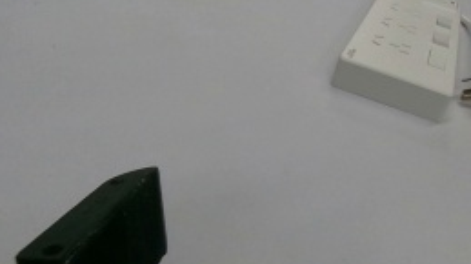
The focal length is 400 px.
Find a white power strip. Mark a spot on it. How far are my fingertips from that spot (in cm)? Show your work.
Where the fingertips would meet: pixel (325, 186), depth ~ 11.4 cm
White power strip: pixel (397, 64), depth ~ 29.4 cm
Ahead = object depth - fingertip depth = 29.4 - 11.4 = 18.0 cm
Right of the fingertips ~ 6.9 cm
Down from the fingertips ~ -7.9 cm
Straight-line distance = sqrt(ahead**2 + right**2 + down**2) = sqrt(18.0**2 + 6.9**2 + (-7.9)**2) = 20.8 cm
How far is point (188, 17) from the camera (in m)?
0.348
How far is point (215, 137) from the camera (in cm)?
23.9
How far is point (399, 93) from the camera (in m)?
0.287
